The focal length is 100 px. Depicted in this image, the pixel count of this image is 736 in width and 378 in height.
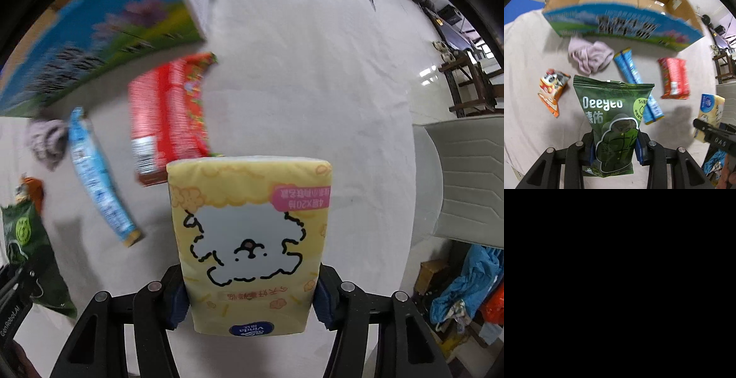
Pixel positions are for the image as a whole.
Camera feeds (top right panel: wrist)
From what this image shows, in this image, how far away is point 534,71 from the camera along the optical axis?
0.164m

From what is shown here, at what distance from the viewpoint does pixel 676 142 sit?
18.1 cm

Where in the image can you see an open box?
(622, 1)

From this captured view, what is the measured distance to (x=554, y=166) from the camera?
46 millimetres

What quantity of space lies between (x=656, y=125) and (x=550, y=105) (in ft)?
0.679

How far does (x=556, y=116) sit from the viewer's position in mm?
162

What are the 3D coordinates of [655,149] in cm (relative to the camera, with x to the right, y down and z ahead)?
(2.9, 4.3, 6.9)

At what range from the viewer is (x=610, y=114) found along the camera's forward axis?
0.245 feet

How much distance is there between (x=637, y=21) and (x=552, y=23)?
0.173 m

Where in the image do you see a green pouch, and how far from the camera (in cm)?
(612, 117), 7.5 cm

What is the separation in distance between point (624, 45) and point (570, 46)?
10.7 centimetres

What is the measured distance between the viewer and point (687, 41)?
0.163 m

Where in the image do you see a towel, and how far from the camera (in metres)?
[590,56], 0.162 metres

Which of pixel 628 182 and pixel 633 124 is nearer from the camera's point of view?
pixel 633 124

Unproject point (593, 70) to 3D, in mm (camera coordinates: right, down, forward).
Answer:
(-48, -44, 176)

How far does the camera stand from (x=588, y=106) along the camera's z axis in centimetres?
7.3

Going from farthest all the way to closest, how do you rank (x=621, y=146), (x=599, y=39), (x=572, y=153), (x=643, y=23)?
(x=599, y=39), (x=643, y=23), (x=621, y=146), (x=572, y=153)

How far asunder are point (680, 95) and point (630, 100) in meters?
0.154

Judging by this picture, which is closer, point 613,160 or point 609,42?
point 613,160

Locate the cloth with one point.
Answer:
(516,84)

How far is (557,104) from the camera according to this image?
6.31 inches
